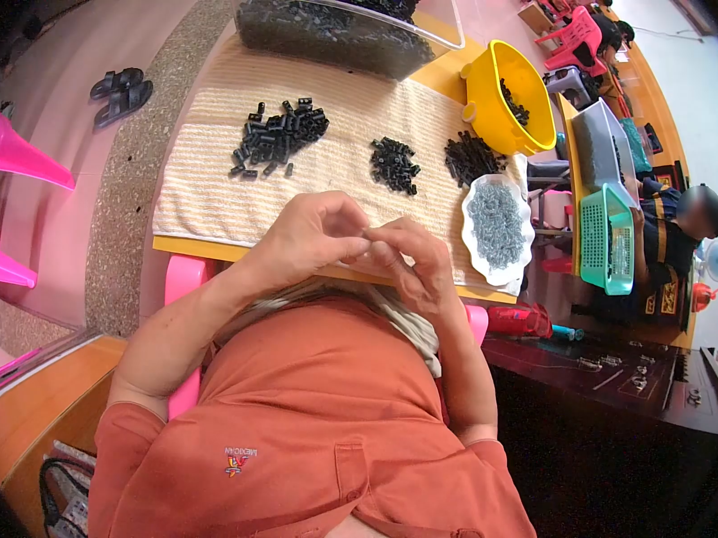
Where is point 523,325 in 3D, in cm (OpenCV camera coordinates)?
(64.4, 21.8, 92.9)

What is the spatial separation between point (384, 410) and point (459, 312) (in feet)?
0.463

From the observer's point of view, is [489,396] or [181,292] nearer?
[181,292]

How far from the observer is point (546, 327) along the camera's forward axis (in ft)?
3.140

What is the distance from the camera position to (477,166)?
404 mm

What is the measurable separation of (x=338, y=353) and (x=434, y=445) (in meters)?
0.138

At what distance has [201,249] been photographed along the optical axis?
0.940ft

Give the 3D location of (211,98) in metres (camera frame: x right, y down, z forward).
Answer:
(-0.198, -0.229, 0.278)

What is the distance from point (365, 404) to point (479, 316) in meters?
0.285

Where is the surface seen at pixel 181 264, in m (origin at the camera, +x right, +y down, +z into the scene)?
(-0.213, -0.007, 0.282)

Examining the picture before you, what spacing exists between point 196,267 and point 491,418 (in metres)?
0.471

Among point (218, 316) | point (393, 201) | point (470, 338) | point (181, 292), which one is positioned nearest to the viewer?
point (218, 316)

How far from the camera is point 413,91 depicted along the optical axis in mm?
375

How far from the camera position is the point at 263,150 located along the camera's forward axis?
11.73 inches

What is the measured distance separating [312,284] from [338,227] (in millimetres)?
115

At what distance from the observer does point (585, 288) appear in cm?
143.2

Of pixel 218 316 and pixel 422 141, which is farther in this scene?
pixel 422 141

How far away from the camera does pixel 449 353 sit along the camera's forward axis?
0.325 meters

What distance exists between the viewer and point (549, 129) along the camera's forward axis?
0.379 metres

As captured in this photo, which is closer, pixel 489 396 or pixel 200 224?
pixel 200 224

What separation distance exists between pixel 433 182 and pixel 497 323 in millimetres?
862

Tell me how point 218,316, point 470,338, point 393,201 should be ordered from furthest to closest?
point 393,201 → point 470,338 → point 218,316

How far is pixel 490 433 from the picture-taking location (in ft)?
1.072
